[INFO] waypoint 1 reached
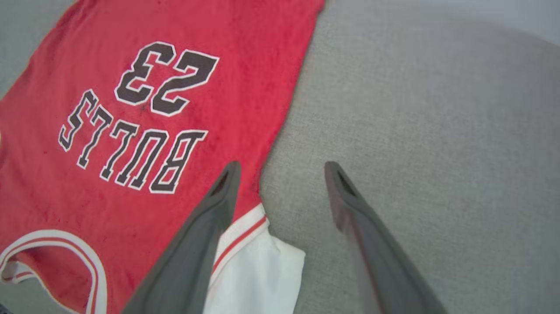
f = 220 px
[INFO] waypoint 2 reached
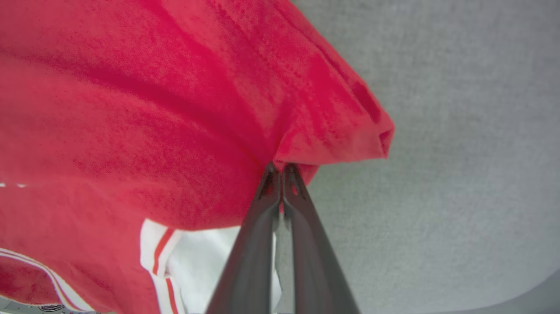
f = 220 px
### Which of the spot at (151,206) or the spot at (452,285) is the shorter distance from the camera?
The spot at (151,206).

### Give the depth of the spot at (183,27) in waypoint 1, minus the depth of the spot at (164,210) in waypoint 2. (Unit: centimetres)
13 cm.

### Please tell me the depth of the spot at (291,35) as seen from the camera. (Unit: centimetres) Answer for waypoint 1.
24 cm.

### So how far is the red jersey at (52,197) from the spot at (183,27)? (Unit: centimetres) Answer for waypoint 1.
23 cm.

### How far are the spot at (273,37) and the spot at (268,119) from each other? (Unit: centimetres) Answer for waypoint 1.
10 cm.

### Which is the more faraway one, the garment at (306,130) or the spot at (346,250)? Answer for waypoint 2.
The spot at (346,250).

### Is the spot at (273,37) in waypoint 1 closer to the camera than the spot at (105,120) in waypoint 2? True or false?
False.

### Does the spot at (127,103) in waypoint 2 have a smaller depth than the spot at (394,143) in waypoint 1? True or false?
True.

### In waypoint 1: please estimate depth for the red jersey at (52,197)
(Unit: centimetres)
21 cm.

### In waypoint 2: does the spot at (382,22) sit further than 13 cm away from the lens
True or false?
False.

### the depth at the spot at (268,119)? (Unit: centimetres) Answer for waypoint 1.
21 cm.

